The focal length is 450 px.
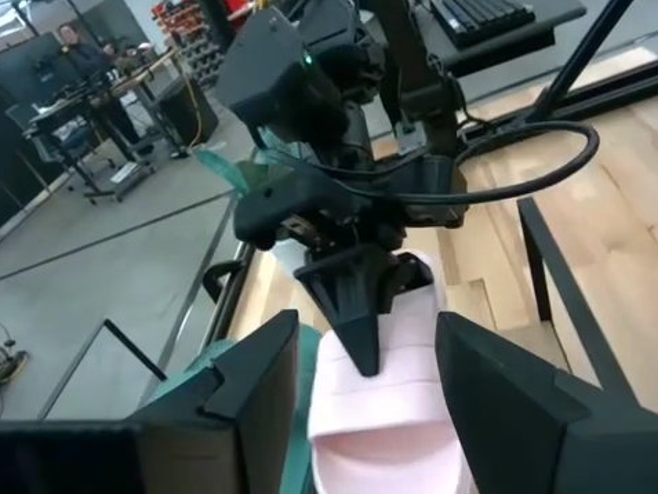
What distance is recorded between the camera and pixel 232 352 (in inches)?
3.17

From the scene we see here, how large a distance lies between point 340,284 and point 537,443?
0.20m

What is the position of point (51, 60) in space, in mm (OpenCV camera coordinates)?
(-2445, -1648, 3908)

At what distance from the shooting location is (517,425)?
0.224 ft

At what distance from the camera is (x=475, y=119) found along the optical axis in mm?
727

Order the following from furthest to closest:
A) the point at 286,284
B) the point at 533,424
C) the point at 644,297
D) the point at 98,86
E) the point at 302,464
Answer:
the point at 98,86 > the point at 286,284 > the point at 644,297 > the point at 302,464 > the point at 533,424

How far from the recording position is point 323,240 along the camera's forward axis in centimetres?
25.5

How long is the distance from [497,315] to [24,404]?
2700 mm

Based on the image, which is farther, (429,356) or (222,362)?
(429,356)

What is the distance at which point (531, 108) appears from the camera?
0.69 meters

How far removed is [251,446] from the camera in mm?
64

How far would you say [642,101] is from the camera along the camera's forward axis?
653mm

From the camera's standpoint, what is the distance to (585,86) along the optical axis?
2.285 ft

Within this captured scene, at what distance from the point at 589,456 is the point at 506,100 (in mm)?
833

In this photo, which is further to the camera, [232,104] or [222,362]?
[232,104]

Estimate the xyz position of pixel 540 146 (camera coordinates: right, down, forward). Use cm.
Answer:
(32.0, -15.2, 67.7)

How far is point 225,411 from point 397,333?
217 millimetres

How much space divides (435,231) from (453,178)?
1.192 feet

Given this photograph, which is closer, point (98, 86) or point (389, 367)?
point (389, 367)

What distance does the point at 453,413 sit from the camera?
0.09 m

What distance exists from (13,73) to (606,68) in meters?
4.59

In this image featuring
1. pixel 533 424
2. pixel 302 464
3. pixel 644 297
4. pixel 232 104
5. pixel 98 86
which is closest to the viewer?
pixel 533 424

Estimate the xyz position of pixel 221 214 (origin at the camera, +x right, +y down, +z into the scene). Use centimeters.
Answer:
(-75.5, -22.7, 313.5)
